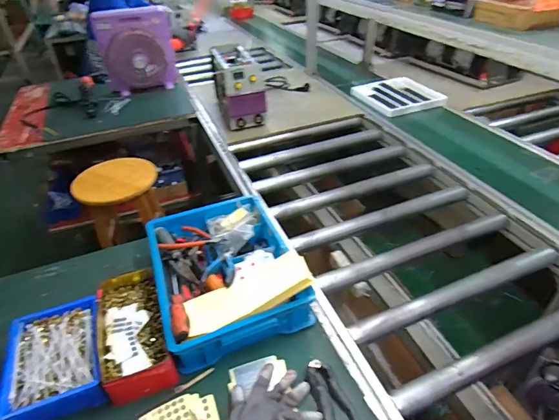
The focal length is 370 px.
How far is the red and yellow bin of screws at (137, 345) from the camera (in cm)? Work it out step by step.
Endpoints: (113, 277), (145, 396)
Physical span: about 23.6 cm
Span in pixels = sqrt((145 - 113)^2 + (396 - 277)^2) = 123 px
Distance = focal length * physical span / span in pixels = 370 * 23.6 / 123 = 71.0 cm
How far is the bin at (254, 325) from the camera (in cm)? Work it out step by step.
Endpoints: (166, 349), (314, 291)
Physical span: about 34.7 cm
Span in pixels = sqrt((314 - 166)^2 + (349 - 291)^2) = 159 px
Distance = focal length * physical span / span in pixels = 370 * 34.7 / 159 = 80.7 cm
